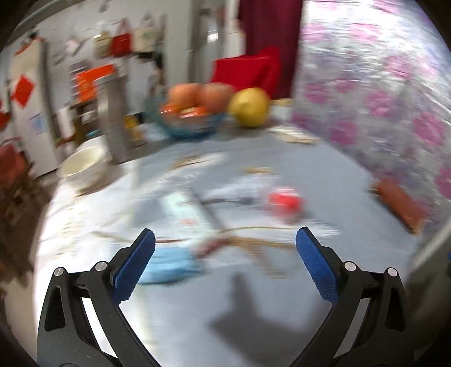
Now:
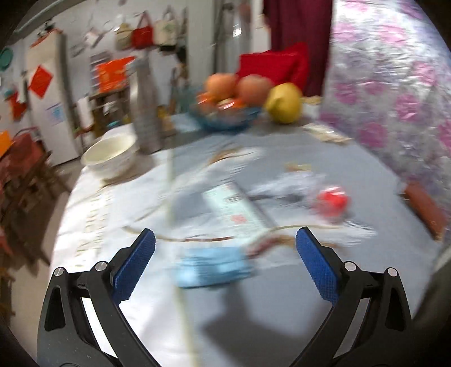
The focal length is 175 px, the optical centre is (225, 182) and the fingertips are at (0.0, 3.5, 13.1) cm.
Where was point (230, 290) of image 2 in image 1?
[181, 287]
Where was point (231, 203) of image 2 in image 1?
[184, 208]
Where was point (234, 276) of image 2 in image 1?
[182, 274]
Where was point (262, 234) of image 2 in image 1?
[209, 236]
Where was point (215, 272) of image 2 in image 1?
[163, 269]
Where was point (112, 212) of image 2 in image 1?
[85, 219]
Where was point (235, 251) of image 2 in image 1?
[184, 251]
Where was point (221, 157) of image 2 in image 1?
[181, 165]
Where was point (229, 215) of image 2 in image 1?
[181, 219]
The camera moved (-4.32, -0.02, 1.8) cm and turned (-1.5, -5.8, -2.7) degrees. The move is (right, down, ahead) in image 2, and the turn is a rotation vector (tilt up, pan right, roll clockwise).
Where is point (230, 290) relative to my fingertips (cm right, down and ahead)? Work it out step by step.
Match in image 1: (181, 287)
Lens distortion: too large to triangulate
Estimated depth ~ 15.9 cm
Right of the camera ~ 0.5 cm
Down from the camera ~ 11.4 cm
From the fingertips = (right, down, depth) - fingertips = (0.5, 11.4, 15.9) - (0.0, 3.5, 13.1) = (0.5, 7.9, 2.8) cm
Between the fingers? no
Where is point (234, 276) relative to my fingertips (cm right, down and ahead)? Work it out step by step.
Match in image 1: (182, 274)
Lens distortion: too large to triangulate
Estimated depth ~ 15.7 cm
Right of the camera ~ 0.8 cm
Down from the camera ~ 9.5 cm
From the fingertips = (right, down, depth) - fingertips = (0.8, 9.5, 15.7) - (0.0, 3.5, 13.1) = (0.8, 6.0, 2.6) cm
Between the fingers? no
